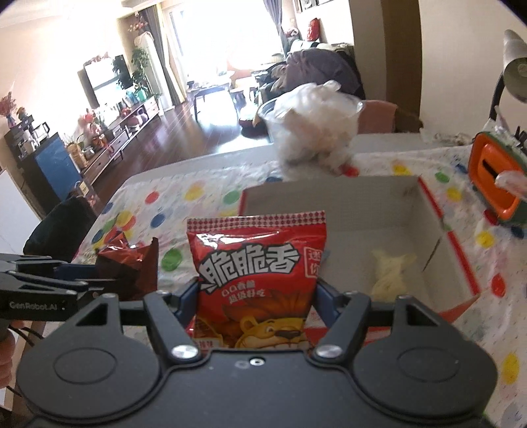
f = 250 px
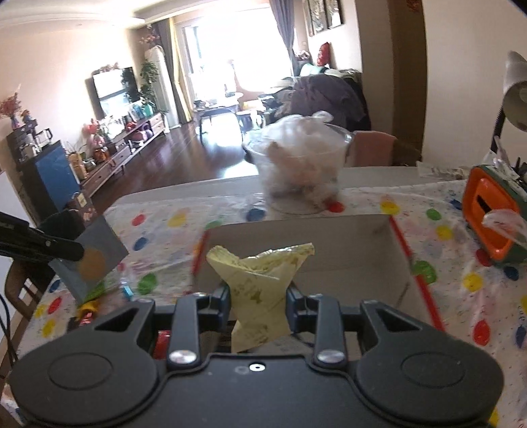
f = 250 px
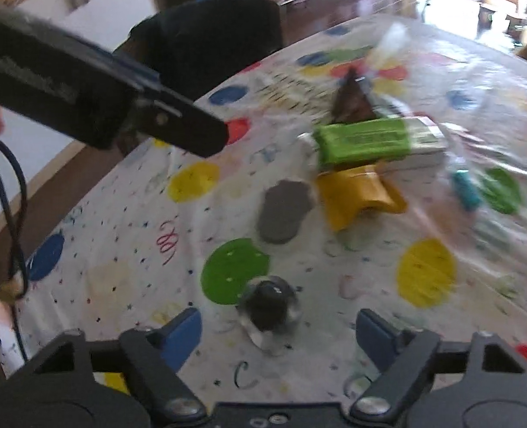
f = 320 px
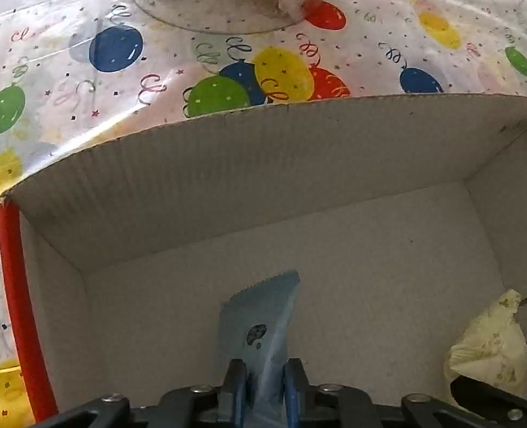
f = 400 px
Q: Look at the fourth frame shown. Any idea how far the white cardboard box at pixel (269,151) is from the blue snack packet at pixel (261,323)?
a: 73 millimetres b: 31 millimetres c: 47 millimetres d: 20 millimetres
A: a
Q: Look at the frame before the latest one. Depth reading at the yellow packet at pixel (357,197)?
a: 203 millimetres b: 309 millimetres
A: a
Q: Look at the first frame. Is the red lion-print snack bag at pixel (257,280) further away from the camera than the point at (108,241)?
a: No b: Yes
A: a
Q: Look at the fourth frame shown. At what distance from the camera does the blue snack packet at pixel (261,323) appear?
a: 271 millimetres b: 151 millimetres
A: b
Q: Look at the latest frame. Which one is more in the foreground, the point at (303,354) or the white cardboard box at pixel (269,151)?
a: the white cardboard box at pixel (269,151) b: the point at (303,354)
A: a
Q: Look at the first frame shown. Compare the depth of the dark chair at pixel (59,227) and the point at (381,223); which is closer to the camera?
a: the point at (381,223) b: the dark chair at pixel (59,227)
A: a
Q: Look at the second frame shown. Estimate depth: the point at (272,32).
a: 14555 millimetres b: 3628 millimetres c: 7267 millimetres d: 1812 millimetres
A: b
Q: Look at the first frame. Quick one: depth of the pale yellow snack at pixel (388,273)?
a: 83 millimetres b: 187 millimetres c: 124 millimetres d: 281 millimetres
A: d
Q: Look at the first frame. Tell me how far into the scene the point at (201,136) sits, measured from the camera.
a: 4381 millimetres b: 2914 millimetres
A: b
